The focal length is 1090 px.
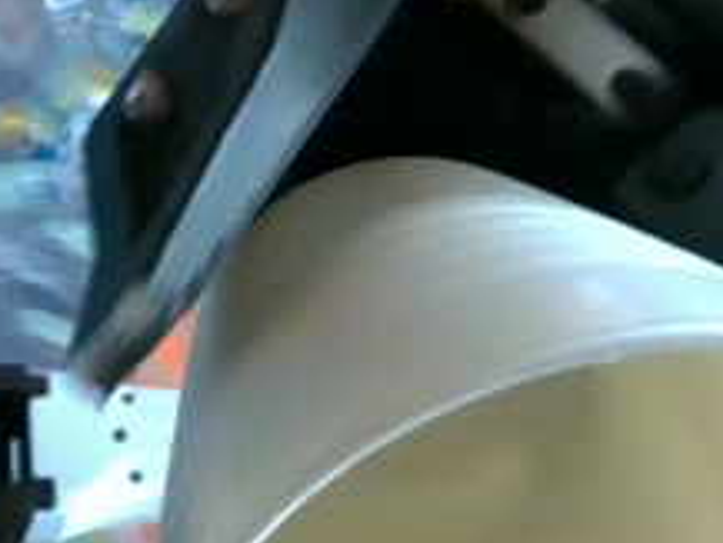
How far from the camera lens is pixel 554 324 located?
7.9 cm

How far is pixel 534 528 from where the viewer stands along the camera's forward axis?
0.463ft

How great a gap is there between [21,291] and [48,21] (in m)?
0.300

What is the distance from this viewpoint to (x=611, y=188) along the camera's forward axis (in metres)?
0.163

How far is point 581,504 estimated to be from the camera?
0.140 m

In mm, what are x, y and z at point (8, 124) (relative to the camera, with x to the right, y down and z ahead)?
(-321, -134, 945)

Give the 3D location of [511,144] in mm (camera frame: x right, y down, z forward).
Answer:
(22, -19, 172)

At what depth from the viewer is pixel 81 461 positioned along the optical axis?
425mm

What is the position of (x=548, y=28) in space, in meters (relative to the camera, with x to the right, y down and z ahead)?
(0.026, -0.035, 0.162)

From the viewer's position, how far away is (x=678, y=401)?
0.437ft

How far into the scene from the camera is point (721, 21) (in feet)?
0.523

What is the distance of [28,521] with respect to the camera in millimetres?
405

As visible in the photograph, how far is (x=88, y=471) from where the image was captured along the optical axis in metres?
0.424

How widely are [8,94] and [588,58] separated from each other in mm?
851
